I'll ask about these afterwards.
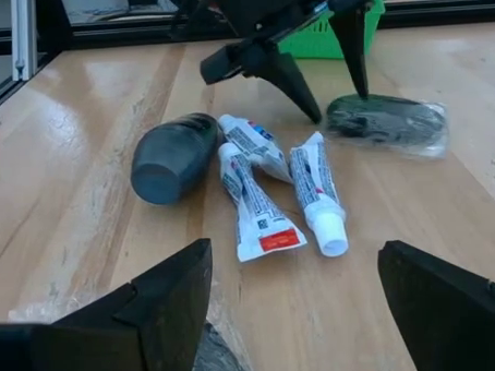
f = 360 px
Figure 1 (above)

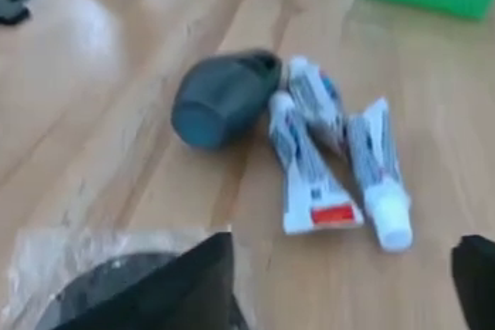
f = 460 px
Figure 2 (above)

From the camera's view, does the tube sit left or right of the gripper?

Right

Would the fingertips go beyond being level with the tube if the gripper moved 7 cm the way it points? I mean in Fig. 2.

No

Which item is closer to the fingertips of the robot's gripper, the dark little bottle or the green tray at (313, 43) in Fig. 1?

The dark little bottle

